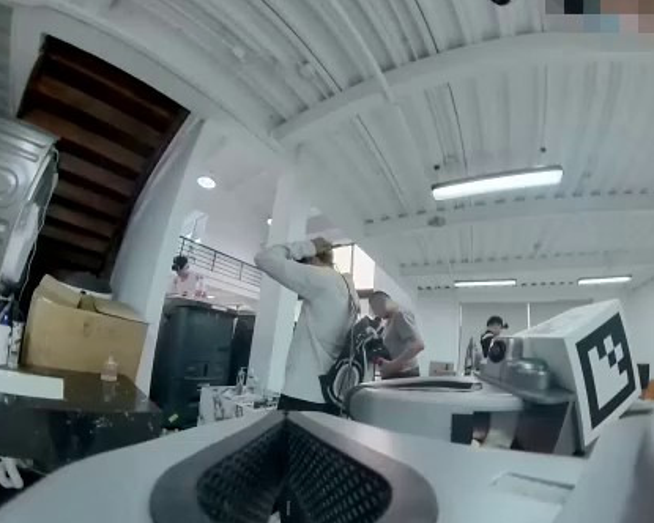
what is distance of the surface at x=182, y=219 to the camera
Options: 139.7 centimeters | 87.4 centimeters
139.7 centimeters

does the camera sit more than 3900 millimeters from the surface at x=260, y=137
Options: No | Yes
No

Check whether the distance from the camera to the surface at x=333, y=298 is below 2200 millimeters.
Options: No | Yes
Yes

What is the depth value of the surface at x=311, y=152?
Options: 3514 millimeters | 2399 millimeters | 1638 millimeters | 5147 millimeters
2399 millimeters

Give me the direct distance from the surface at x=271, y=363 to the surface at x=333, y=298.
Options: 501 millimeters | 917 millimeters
917 millimeters

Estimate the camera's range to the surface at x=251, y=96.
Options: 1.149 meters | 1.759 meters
1.759 meters

